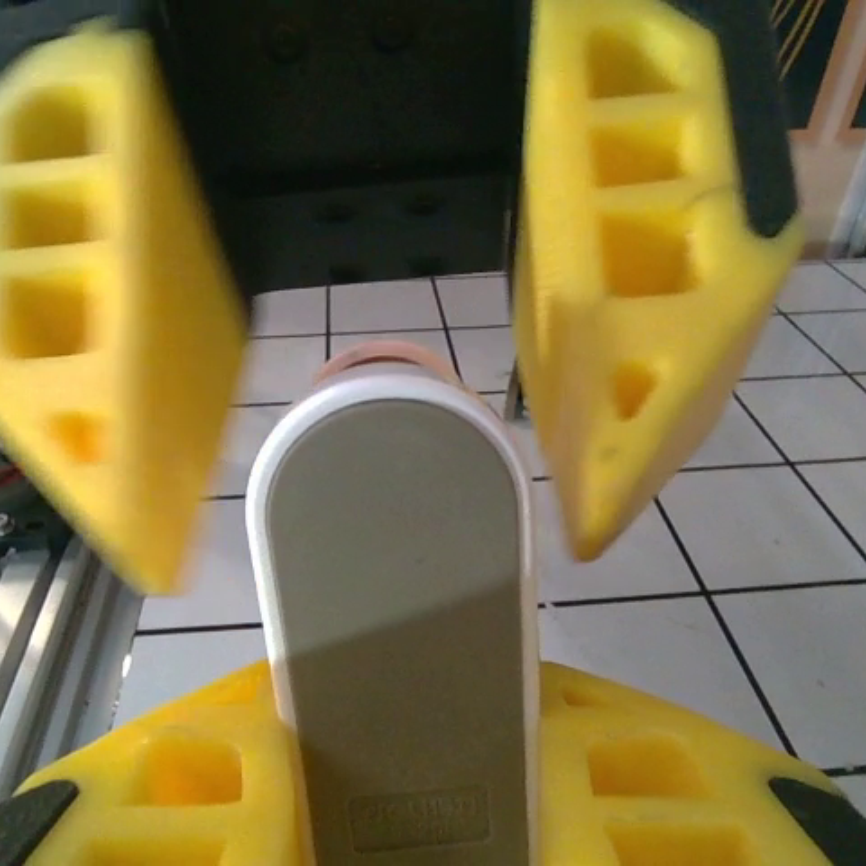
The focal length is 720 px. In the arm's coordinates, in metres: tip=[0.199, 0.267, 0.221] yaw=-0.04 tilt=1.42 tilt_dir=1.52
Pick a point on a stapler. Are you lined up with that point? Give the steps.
Stapler: at (392, 596)
Where the gripper would land, going straight down: (415, 703)
Gap right in the picture ~ -0.004 m
Gap up in the picture ~ -0.011 m (measured in the arm's xy plane; from this camera angle, the point appears above the landing spot)
Picture right, in the arm's axes = (cos(yaw), sin(yaw)) = (cos(-0.04), sin(-0.04)) = (0.999, -0.040)
Picture up, in the arm's axes = (-sin(yaw), cos(yaw)) = (0.040, 0.999)
Move = gap right * picture right + gap up * picture up = -0.004 * (0.999, -0.040) + (-0.011) * (0.040, 0.999) = (-0.004, -0.011) m
New position = tip + move = (0.199, 0.267) + (-0.004, -0.011) = (0.195, 0.256) m
Distance to move = sqrt((-0.004)**2 + (-0.011)**2) = 0.012 m
Lined up (within 0.02 m)? 0.012 < 0.02, so yes
